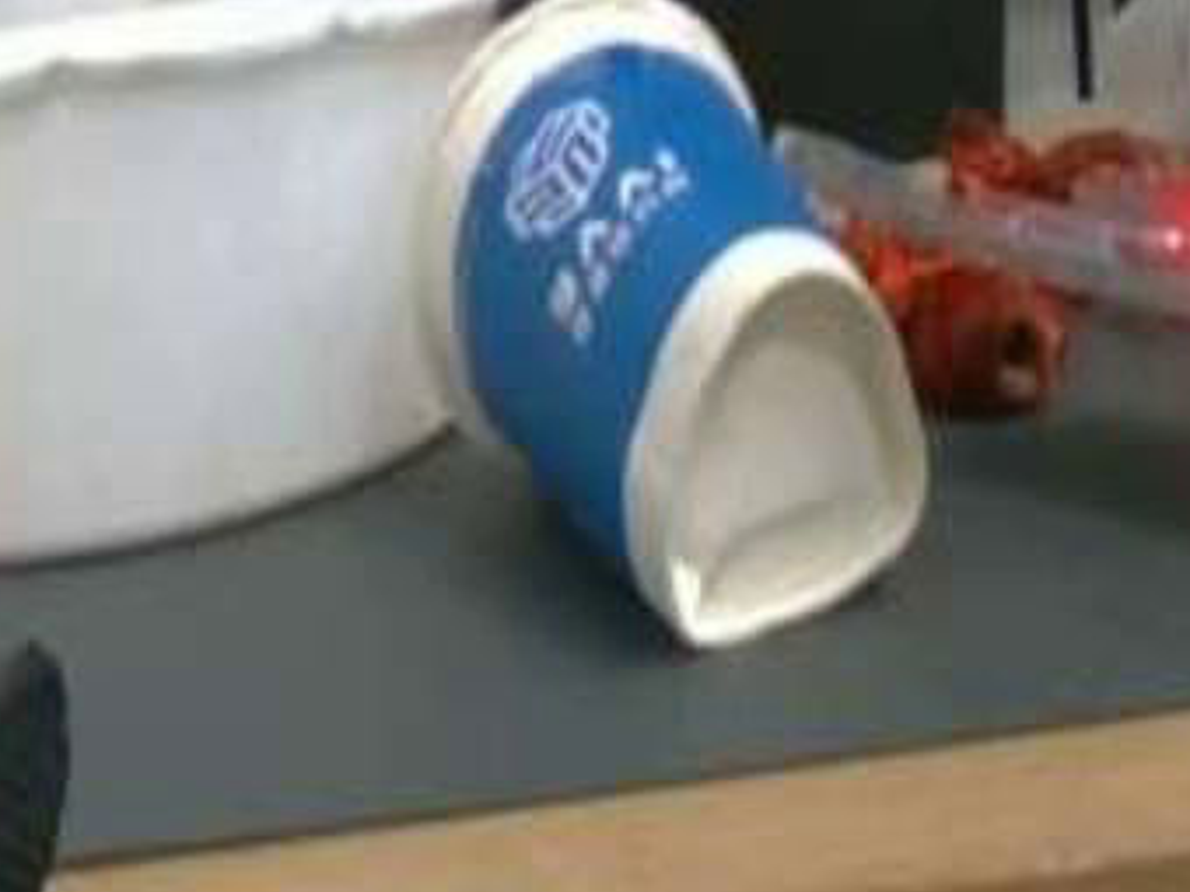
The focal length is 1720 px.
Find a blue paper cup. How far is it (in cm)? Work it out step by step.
Pixel: (645, 320)
Opposite edges: (482, 52), (818, 610)
Span in the image = √((818 − 482)² + (610 − 52)²) = 651 px
Real span ≈ 12.3 cm
Distance from the camera = focal length × real span ÷ span in the image = 1720 × 12.3 ÷ 651 = 32.5 cm
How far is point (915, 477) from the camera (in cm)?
31.7
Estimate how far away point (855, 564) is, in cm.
31.7
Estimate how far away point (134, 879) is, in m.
0.264
